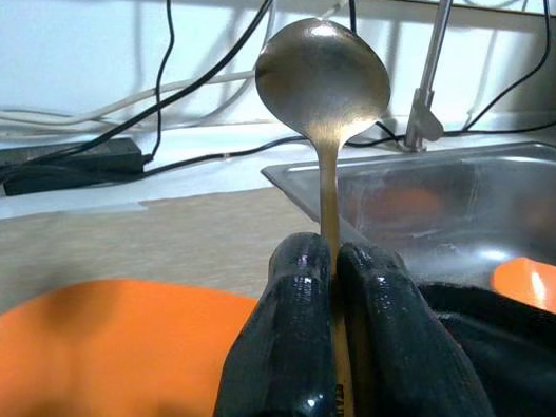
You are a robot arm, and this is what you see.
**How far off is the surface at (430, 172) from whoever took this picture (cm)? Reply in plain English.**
The surface at (430, 172) is at a depth of 61.0 cm.

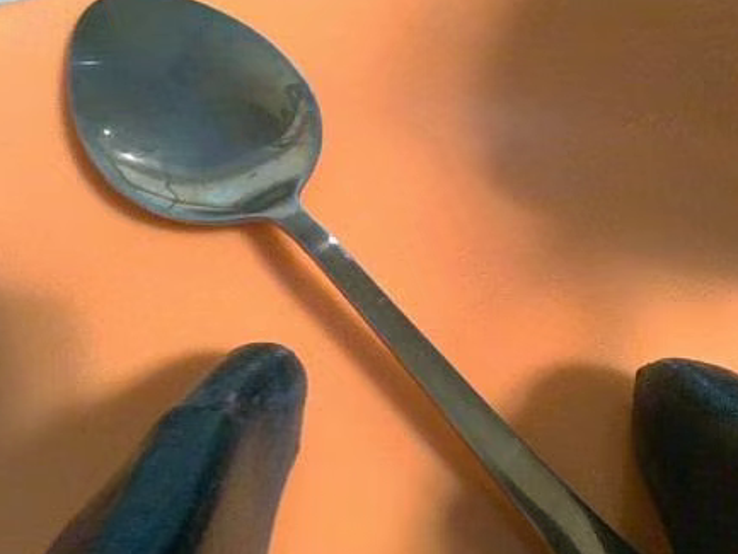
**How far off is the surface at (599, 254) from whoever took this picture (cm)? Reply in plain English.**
The surface at (599, 254) is at a depth of 11.5 cm.

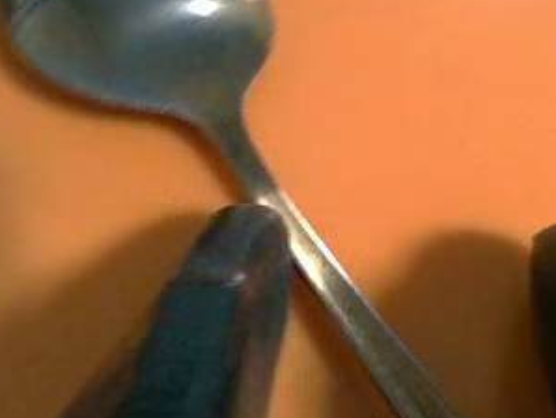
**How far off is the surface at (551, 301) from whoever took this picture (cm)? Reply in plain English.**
The surface at (551, 301) is at a depth of 8.9 cm.

